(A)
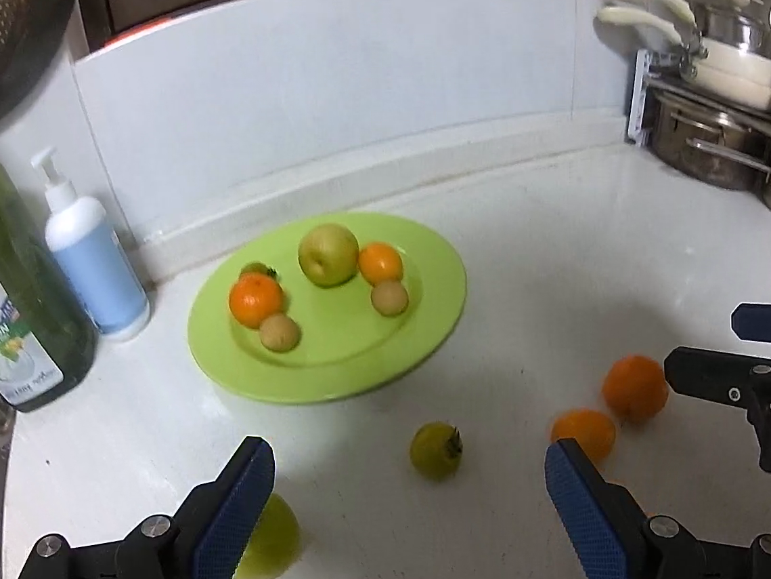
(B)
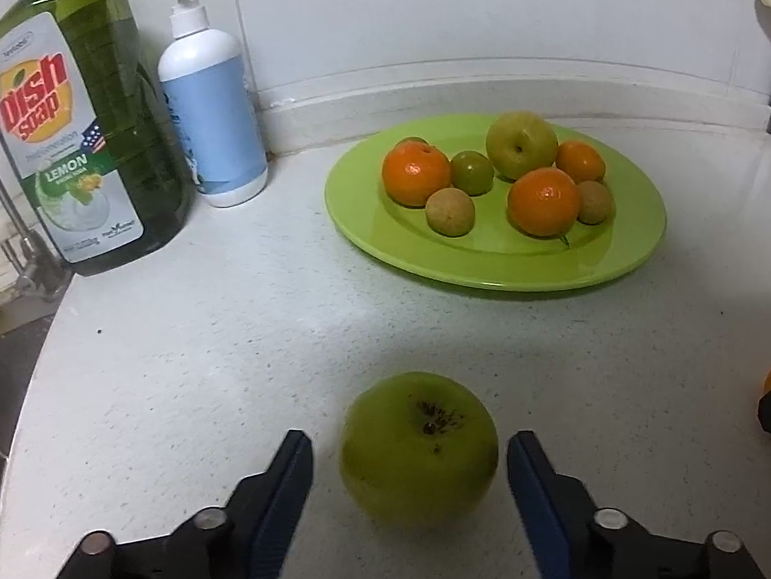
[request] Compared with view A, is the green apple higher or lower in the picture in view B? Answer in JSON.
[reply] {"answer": "lower"}
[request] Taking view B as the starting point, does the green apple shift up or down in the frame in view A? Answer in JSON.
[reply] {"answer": "up"}
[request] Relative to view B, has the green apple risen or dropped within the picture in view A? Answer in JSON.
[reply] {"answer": "risen"}
